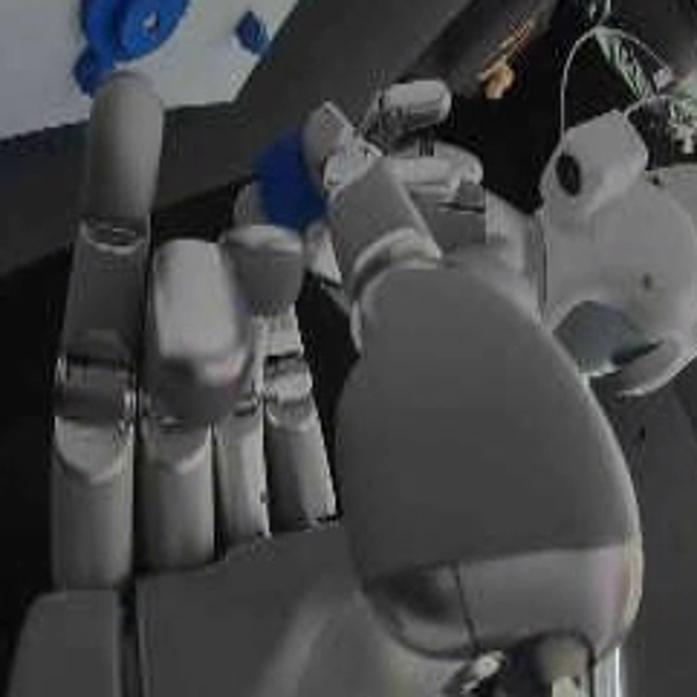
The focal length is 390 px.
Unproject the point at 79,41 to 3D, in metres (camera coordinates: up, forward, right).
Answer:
(0.121, 0.142, -0.135)

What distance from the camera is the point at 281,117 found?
0.443 meters

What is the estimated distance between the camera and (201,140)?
34.1cm

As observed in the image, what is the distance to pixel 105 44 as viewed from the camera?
0.145 metres

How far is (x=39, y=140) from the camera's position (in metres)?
0.176

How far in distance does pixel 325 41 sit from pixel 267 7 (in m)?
0.139

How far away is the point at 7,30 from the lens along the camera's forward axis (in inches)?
4.11

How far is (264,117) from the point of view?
0.410m

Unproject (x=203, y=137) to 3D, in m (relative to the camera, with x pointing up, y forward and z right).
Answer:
(0.164, 0.342, -0.141)

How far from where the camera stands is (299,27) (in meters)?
0.300

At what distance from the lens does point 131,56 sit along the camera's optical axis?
15.6 centimetres

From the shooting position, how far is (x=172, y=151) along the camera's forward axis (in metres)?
0.314

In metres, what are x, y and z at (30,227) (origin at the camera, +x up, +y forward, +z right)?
(0.069, 0.232, -0.243)

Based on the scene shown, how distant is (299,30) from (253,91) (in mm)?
68

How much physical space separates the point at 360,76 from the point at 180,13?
407 mm

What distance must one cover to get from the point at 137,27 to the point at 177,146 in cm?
18.4
